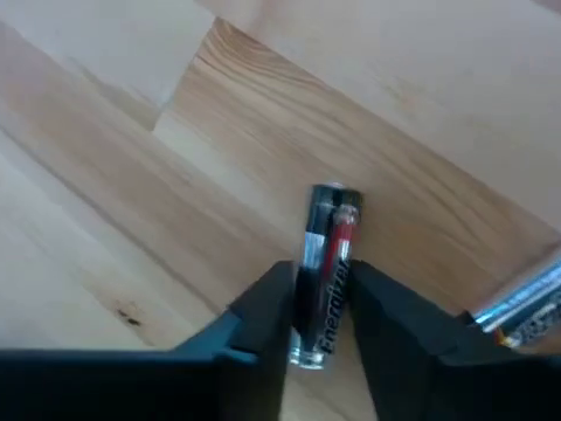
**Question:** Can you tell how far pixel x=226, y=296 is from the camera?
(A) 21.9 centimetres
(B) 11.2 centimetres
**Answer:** B

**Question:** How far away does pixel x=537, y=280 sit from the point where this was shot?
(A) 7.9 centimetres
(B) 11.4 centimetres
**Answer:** A

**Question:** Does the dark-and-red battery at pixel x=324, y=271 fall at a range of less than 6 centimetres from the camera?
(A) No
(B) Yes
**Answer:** A

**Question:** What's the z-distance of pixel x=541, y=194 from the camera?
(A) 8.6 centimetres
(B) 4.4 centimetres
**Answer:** A

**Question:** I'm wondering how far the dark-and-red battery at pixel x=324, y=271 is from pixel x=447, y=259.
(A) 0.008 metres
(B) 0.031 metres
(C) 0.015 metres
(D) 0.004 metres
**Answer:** B

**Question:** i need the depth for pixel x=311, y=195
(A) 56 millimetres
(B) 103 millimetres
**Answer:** B

